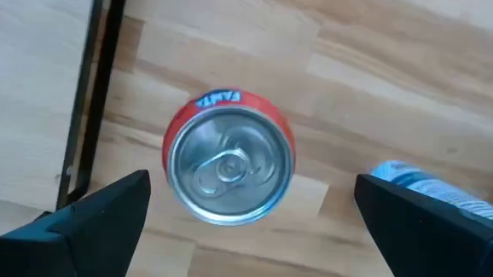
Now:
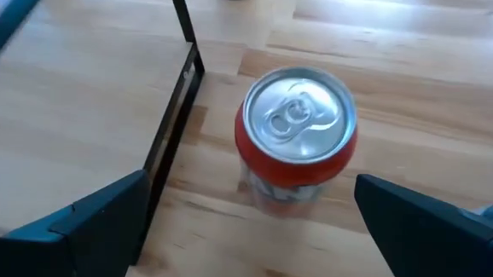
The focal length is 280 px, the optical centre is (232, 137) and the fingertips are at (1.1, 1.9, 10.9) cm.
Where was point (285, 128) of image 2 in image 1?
[215, 181]
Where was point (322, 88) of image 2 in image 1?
[262, 132]
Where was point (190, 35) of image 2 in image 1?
out of view
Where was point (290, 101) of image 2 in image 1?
[222, 156]
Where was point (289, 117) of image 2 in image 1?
[220, 173]
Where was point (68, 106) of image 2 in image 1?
out of view
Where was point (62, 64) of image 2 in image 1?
out of view
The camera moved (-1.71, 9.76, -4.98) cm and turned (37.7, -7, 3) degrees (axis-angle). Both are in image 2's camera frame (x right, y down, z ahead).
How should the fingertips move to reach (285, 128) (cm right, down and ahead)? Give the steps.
Match in image 1: (215, 181)
Lens distortion: small
Without the rotation = (215, 181) rotated by (-37.7, 7, -3) degrees = (261, 434)
Parallax in y = 434 - 128 = 306 px
Pixels from centre = 434 - 137 = 297 px
Depth = (focal length · move down - pixels from centre · move ahead) / parallax = (280 · 9.76 - 297 · (-4.98)) / 306 = (2732.8 - (-1479.06)) / 306 = 4211.86 / 306 = 13.8 cm
Right of the camera = (x - centre x) · depth / focal length = (285 - 232) · 13.8 / 280 = 2.6 cm
Down from the camera = (y - centre y) · depth / focal length = (128 - 137) · 13.8 / 280 = -0.4 cm
Offset = (right, down, depth) - fingertips = (2.6, -0.4, 13.8) - (1.1, 1.9, 10.9) = (1.5, -2.3, 2.9) cm
If I closed now, would that point be between the fingertips? no
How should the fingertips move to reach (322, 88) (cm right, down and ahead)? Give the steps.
Match in image 1: (262, 132)
Lens distortion: small
Without the rotation = (262, 132) rotated by (-37.7, 7, -3) degrees = (316, 345)
Parallax in y = 345 - 88 = 257 px
Pixels from centre = 345 - 137 = 208 px
Depth = (focal length · move down - pixels from centre · move ahead) / parallax = (280 · 9.76 - 208 · (-4.98)) / 257 = (2732.8 - (-1035.84)) / 257 = 3768.64 / 257 = 14.7 cm
Right of the camera = (x - centre x) · depth / focal length = (322 - 232) · 14.7 / 280 = 4.7 cm
Down from the camera = (y - centre y) · depth / focal length = (88 - 137) · 14.7 / 280 = -2.6 cm
Offset = (right, down, depth) - fingertips = (4.7, -2.6, 14.7) - (1.1, 1.9, 10.9) = (3.6, -4.5, 3.8) cm
If I closed now, would that point be between the fingertips? no
